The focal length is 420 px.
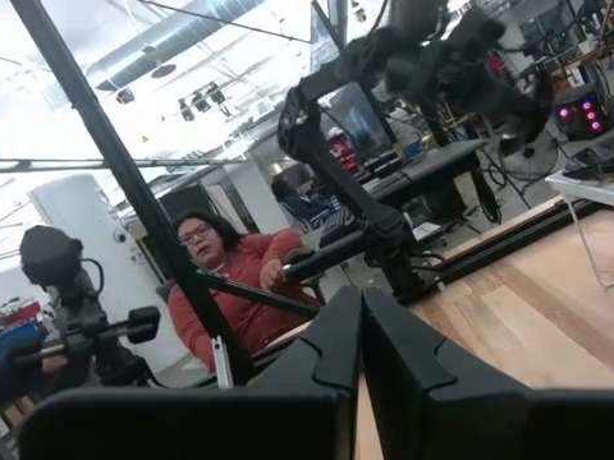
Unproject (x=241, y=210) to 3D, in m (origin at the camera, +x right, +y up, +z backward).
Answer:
(-0.716, 0.215, -4.644)

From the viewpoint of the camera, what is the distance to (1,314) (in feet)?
11.537

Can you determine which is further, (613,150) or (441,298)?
(441,298)

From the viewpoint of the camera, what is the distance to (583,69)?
11.684 ft

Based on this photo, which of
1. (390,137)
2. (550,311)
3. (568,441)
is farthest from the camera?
(390,137)

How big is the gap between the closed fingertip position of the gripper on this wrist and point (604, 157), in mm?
364

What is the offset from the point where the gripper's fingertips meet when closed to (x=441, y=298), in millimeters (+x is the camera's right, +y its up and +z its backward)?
(207, -93, -571)

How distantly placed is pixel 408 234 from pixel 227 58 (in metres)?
4.052

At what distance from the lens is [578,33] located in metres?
3.611

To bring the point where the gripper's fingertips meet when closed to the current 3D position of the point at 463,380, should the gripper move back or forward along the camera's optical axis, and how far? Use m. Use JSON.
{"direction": "back", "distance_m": 0.048}

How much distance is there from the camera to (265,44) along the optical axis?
4292 mm

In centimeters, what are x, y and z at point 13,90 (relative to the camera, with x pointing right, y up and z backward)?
(-230.4, 110.0, -337.3)

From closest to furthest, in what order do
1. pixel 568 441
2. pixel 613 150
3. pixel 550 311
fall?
1. pixel 568 441
2. pixel 613 150
3. pixel 550 311

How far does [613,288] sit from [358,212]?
40.4 centimetres

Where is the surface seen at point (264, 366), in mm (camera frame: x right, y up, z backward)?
(-79, -253, -782)

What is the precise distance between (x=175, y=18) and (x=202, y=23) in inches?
8.85

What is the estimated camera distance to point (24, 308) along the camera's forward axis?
11.807 feet

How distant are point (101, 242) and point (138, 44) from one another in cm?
172.2

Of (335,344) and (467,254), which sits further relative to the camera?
(467,254)

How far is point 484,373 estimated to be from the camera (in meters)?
0.063

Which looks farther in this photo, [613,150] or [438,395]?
[613,150]

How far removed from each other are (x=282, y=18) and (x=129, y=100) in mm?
1658

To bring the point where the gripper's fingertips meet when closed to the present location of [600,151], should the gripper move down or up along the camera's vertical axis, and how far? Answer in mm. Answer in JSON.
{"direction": "up", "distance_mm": 92}

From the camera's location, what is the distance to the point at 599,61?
3.569 m

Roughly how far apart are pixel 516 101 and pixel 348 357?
0.476m

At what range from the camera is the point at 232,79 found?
434.9cm

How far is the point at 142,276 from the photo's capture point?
3.781 metres
